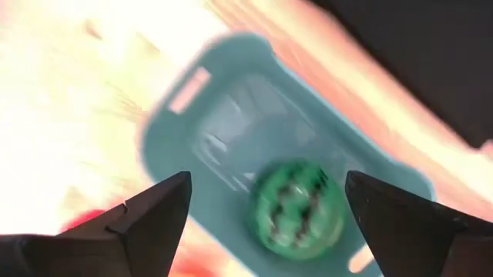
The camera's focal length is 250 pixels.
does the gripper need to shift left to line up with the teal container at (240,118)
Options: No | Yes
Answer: Yes
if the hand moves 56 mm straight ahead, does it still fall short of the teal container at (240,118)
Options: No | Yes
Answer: Yes
